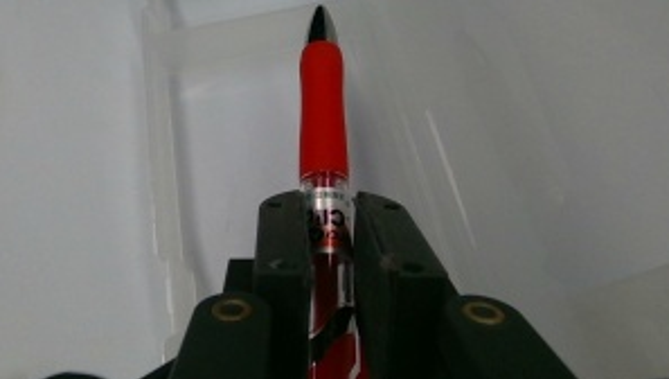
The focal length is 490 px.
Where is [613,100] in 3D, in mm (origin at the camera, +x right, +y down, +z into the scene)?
(90, -29, 169)

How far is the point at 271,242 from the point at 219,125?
9.4 cm

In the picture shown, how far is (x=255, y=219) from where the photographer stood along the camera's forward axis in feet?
0.489

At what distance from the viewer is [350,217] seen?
0.314ft

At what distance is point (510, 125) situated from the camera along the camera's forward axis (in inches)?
6.49

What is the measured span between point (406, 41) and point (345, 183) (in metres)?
0.099

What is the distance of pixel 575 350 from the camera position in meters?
0.137

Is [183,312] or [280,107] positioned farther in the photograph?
[280,107]

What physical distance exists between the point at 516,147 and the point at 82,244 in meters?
0.140

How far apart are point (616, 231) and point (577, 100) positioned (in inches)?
1.77

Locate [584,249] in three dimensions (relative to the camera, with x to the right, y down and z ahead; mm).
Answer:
(71, 17, 148)

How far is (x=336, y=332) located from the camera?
88mm

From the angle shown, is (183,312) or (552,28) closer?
(183,312)

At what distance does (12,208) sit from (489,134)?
0.515 feet

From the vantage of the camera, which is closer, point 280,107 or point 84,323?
point 84,323

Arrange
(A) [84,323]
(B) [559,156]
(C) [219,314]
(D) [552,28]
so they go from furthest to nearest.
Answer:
(D) [552,28], (B) [559,156], (A) [84,323], (C) [219,314]

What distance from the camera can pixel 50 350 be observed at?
0.132 meters

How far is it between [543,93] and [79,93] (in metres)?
0.160

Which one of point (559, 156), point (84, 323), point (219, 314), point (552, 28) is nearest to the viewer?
point (219, 314)

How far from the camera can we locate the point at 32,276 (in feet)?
0.459

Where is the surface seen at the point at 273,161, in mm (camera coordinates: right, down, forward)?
(-20, -9, 158)

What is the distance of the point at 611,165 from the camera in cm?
15.9

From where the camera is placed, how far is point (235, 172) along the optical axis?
0.156m
